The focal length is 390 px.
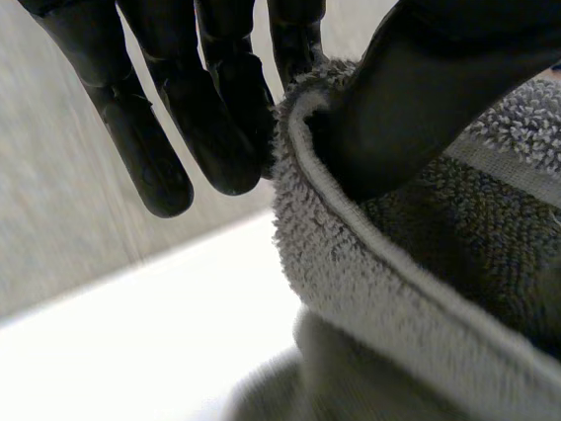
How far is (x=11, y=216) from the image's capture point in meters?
0.499

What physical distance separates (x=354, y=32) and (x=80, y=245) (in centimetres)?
66.9

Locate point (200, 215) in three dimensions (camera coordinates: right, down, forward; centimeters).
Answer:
(-13.5, 0.9, 64.9)

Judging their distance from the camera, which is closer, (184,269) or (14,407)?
(14,407)

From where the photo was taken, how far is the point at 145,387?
13.12 inches

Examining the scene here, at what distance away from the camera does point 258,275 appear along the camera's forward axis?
491 millimetres

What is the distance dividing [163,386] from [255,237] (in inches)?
11.92

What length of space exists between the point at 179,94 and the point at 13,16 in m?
0.510

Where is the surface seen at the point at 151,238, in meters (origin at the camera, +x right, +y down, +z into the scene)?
(-0.201, 0.044, 0.606)

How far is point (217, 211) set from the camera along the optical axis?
66.7 centimetres

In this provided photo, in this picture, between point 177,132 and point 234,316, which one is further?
point 177,132

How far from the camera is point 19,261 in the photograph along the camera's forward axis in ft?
1.664

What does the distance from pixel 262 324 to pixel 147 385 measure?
0.117 metres

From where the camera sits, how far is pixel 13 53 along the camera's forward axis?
486 millimetres

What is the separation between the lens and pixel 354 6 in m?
0.812

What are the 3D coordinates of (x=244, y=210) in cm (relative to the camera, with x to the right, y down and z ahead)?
(-6.5, -0.1, 69.6)

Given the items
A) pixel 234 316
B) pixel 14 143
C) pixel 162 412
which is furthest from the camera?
pixel 14 143

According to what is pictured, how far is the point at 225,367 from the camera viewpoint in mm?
340

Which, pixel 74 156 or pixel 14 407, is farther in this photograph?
pixel 74 156

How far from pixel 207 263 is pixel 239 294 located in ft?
0.382

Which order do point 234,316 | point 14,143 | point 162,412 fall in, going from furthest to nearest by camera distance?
1. point 14,143
2. point 234,316
3. point 162,412

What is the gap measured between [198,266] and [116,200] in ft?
0.523

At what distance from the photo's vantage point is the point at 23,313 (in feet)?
1.677
